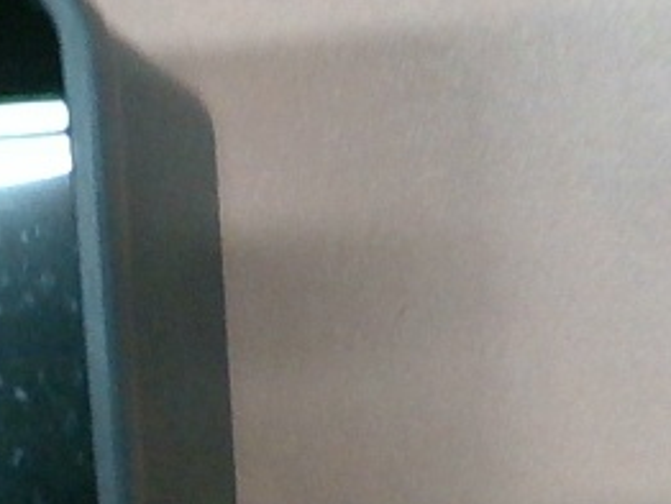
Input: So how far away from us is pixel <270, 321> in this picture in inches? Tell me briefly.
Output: Somewhere near 8.2 inches.
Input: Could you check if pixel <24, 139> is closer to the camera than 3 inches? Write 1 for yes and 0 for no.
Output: 0
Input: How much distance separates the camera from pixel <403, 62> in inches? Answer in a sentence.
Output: I'd estimate 7.9 inches.
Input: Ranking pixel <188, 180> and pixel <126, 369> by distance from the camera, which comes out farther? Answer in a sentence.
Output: Pixel <188, 180> lies farther out.
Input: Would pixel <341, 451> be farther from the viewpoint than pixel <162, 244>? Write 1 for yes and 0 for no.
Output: 1
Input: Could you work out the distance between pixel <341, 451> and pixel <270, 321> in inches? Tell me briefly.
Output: Best guess: 1.3 inches.
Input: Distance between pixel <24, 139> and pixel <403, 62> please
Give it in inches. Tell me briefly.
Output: Around 3.1 inches, point to point.
